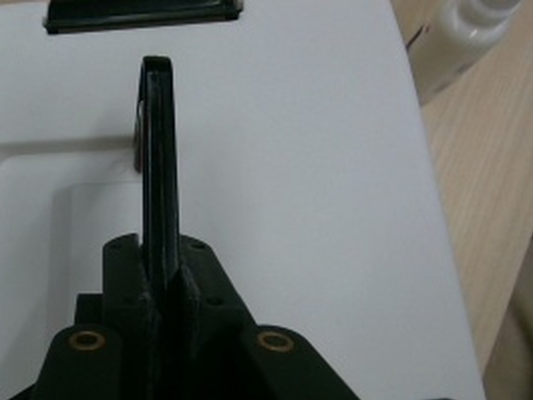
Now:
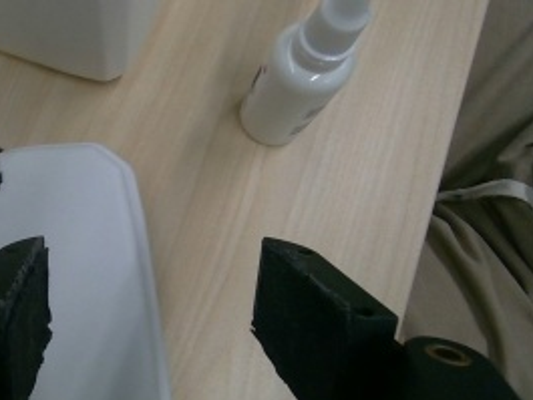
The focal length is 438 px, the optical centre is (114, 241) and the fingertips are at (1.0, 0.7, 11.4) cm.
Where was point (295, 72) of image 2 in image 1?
[457, 26]
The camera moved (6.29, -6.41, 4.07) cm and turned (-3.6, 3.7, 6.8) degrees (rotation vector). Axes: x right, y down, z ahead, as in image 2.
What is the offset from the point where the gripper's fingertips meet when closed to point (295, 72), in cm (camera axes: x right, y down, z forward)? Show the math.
Same point in image 1: (457, 26)
Lens distortion: small
Without the rotation = (457, 26) rotated by (3.6, -3.7, -6.8) degrees = (396, -36)
Disparity in y = -36 - 72 = -108 px
Pixels from centre = -36 - 241 = -277 px
Depth = (focal length · move down - pixels from centre · move ahead) / disparity = (438 · (-6.41) - (-277) · 4.07) / (-108) = (-2807.58 - (-1127.39)) / (-108) = -1680.19 / (-108) = 15.6 cm
Right of the camera = (x - centre x) · depth / focal length = (295 - 114) · 15.6 / 438 = 6.4 cm
Down from the camera = (y - centre y) · depth / focal length = (72 - 241) · 15.6 / 438 = -6.0 cm
Offset = (right, down, depth) - fingertips = (6.4, -6.0, 15.6) - (1.0, 0.7, 11.4) = (5.4, -6.7, 4.2) cm
Is that point where the fingertips would close? no
